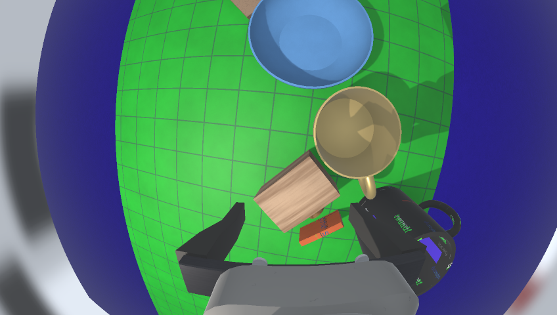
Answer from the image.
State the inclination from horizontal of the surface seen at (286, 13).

37 degrees.

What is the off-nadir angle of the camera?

14 degrees.

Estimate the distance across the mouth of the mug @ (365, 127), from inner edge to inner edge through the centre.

3.1 inches.

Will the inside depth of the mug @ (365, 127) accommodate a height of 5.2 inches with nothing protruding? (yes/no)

No.

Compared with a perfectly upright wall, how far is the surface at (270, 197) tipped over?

90 degrees.

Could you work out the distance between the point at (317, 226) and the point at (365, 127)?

5.4 inches.

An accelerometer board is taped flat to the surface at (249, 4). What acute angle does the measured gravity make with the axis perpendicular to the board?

0 degrees.

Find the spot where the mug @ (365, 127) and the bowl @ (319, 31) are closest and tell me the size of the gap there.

0.3 inches.

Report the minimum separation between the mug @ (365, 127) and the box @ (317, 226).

1.7 inches.

